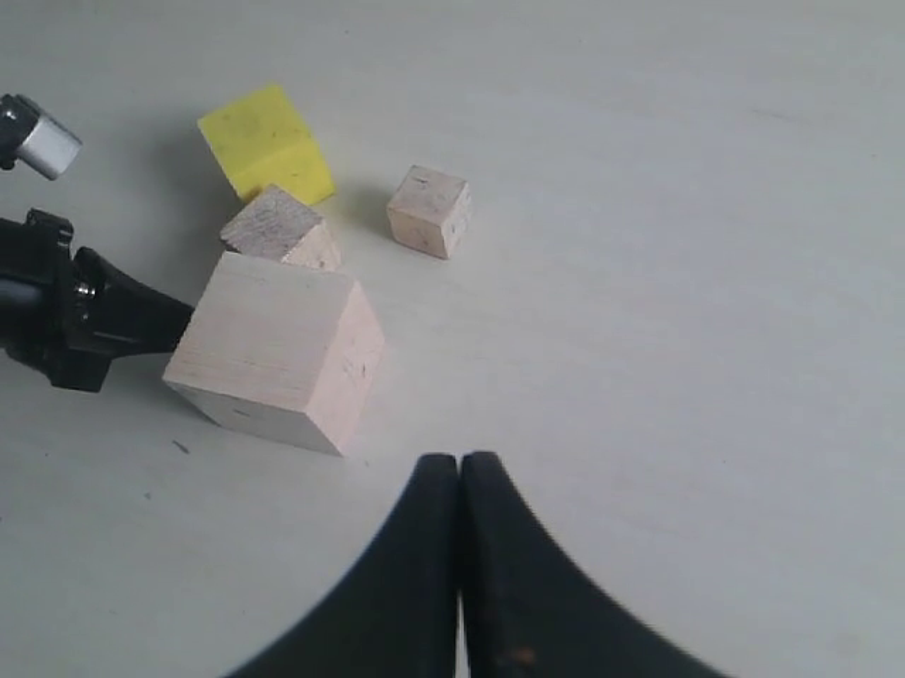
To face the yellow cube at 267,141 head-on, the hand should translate 116 millimetres to the left and 20 millimetres up.
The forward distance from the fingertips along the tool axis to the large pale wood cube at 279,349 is 226 millimetres.
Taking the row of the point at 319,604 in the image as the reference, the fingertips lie above it.
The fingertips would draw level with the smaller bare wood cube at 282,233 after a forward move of 309 millimetres.
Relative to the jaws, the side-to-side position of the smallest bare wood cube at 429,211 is 11 millimetres to the left.
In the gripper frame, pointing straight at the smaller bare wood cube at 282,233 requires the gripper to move down.
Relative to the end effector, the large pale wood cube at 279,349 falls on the left.
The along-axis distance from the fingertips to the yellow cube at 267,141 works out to 364 millimetres.
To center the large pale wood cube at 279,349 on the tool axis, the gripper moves 86 millimetres to the left and 68 millimetres down.
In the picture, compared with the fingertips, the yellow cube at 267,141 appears higher.
